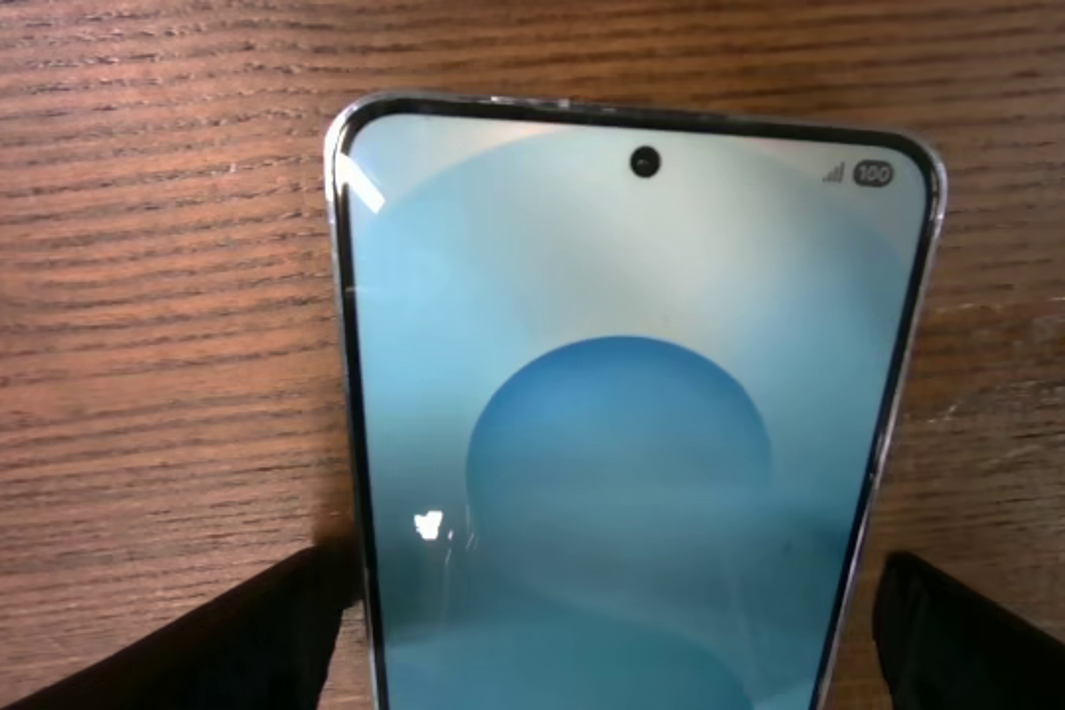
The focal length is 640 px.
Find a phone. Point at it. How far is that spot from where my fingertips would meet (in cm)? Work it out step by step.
Where the fingertips would meet: at (612, 583), depth ~ 9.5 cm
Phone: at (632, 273), depth ~ 7.7 cm
Ahead = object depth - fingertip depth = 7.7 - 9.5 = -1.8 cm
Right of the fingertips ~ 0.3 cm
Down from the fingertips ~ -4.4 cm
Total distance = sqrt(ahead**2 + right**2 + down**2) = sqrt((-1.8)**2 + 0.3**2 + (-4.4)**2) = 4.8 cm
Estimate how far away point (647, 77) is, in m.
0.075
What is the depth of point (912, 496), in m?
0.098
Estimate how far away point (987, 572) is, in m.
0.104
